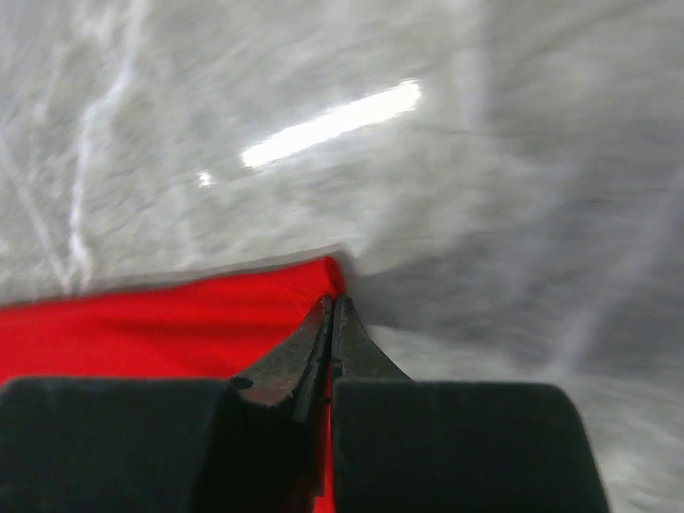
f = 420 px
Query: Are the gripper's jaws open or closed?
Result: The jaws are closed, with their tips pressed together.
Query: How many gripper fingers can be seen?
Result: Two gripper fingers can be seen.
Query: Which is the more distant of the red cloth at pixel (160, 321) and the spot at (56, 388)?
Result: red cloth at pixel (160, 321)
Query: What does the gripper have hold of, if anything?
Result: The corner of a red cloth
